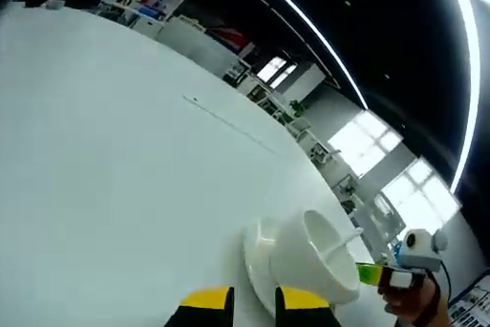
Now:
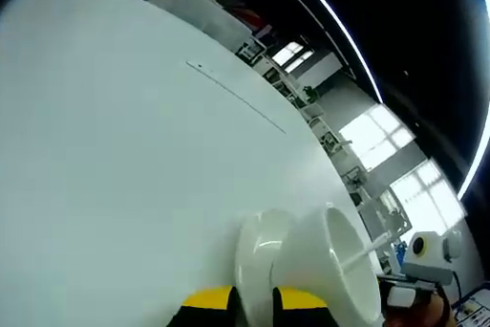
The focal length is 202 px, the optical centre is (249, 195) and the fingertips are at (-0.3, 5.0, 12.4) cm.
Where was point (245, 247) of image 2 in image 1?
[248, 250]
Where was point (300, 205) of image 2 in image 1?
[292, 213]
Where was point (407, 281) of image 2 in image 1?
[403, 268]
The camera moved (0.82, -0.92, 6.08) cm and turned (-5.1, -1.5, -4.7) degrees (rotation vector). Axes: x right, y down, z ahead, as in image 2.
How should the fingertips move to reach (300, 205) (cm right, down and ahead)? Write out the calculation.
Same point in image 1: (292, 213)
Lens distortion: small
Without the rotation = (292, 213) rotated by (5.1, 1.5, 4.7) degrees = (296, 199)
Shift in y = 199 - 205 = -6 px, too small to triangulate
Depth: about 29.6 cm
Right of the camera: about 7.7 cm
Down from the camera: about 1.4 cm
Offset = (right, down, depth) - fingertips = (7.7, 1.4, 29.6) - (-0.3, 5.0, 12.4) = (8.0, -3.6, 17.2) cm
Would closing now pinch that exact spot? no
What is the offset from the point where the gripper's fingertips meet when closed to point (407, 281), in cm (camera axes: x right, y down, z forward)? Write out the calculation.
Same point in image 1: (403, 268)
Lens distortion: too large to triangulate
Depth: about 16.9 cm
Right of the camera: about 19.0 cm
Down from the camera: about 10.3 cm
Offset = (right, down, depth) - fingertips = (19.0, 10.3, 16.9) - (-0.3, 5.0, 12.4) = (19.3, 5.3, 4.5) cm
Would closing now pinch that exact spot? no
